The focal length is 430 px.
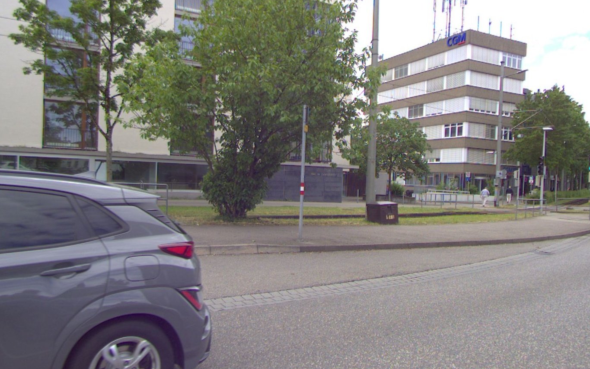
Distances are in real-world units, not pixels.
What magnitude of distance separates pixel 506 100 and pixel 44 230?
2668 inches

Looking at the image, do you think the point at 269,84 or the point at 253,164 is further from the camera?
the point at 253,164

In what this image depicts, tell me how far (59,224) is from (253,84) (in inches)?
283

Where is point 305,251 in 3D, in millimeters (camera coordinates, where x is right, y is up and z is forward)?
(207, -1327, 8762)

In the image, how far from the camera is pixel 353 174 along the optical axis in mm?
41674

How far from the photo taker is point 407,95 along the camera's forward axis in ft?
220

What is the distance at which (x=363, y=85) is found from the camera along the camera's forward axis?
32.8 feet

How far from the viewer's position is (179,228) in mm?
3038

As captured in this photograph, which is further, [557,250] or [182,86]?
[557,250]

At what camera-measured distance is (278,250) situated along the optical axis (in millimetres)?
8642

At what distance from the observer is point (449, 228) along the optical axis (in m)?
13.1

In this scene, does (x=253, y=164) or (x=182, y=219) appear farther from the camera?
(x=253, y=164)

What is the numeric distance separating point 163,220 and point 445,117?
61.7m

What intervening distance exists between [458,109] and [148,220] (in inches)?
2387

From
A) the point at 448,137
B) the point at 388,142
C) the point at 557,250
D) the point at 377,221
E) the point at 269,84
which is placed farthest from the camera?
the point at 448,137

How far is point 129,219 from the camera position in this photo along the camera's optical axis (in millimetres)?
3347

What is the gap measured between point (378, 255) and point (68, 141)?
19.4 m

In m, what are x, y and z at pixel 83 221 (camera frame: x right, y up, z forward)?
(-1.33, -0.22, 2.63)

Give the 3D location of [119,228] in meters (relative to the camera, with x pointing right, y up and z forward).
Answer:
(-1.41, -0.34, 3.37)

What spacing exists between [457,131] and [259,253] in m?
56.2

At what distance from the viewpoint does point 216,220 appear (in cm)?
315

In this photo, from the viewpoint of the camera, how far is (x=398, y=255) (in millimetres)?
9005

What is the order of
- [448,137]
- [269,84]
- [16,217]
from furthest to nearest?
[448,137] → [269,84] → [16,217]
